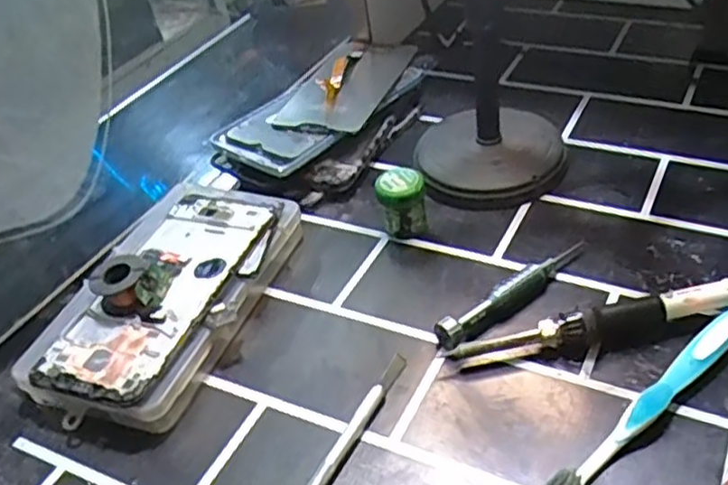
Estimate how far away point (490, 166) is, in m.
0.485
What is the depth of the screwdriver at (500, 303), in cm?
40.5
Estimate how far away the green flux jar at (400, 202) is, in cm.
45.5
